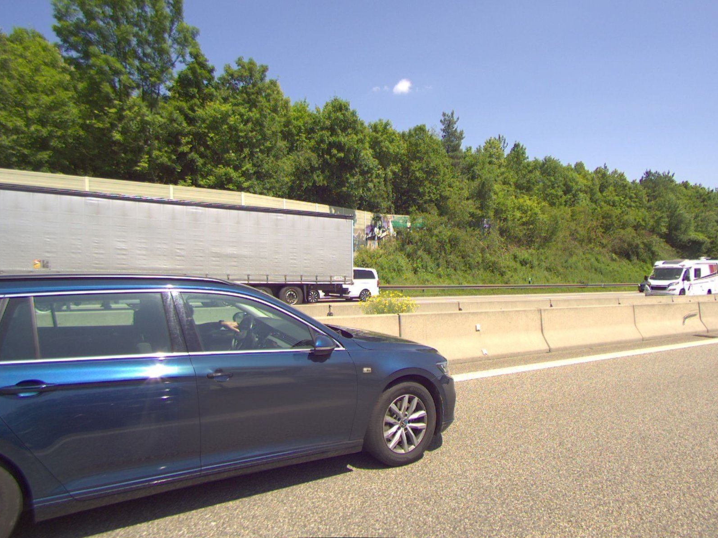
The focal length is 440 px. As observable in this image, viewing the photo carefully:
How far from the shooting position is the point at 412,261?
1569 inches

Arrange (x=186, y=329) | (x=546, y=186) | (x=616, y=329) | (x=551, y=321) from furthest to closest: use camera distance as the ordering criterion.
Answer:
(x=546, y=186) → (x=616, y=329) → (x=551, y=321) → (x=186, y=329)

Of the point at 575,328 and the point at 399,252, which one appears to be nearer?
the point at 575,328

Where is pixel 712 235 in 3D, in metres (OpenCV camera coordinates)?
(58.76, -5.41, 74.94)

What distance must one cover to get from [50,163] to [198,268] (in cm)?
1659

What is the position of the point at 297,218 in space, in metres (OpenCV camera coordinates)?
(-2.56, -2.02, 18.23)

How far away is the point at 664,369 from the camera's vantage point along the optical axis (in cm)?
724

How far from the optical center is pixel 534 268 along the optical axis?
165ft

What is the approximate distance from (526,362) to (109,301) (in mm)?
6600

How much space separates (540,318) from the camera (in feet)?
29.3

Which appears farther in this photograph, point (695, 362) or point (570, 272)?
point (570, 272)

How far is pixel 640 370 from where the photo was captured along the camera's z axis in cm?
697

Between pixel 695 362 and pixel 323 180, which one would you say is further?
pixel 323 180

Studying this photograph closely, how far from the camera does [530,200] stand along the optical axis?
186 feet

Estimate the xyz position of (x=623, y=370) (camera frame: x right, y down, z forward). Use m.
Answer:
(4.16, 1.53, 7.04)

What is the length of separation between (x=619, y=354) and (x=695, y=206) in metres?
87.5

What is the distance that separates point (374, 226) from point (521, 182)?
33.0 metres

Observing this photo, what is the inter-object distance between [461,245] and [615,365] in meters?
35.9

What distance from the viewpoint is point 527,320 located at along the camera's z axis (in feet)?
28.6

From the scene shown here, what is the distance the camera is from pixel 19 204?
13.2 m

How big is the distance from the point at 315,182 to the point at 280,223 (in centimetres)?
1636

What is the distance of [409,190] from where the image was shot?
50.8 m

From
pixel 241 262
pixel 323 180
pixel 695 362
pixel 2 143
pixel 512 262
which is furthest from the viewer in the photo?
pixel 512 262
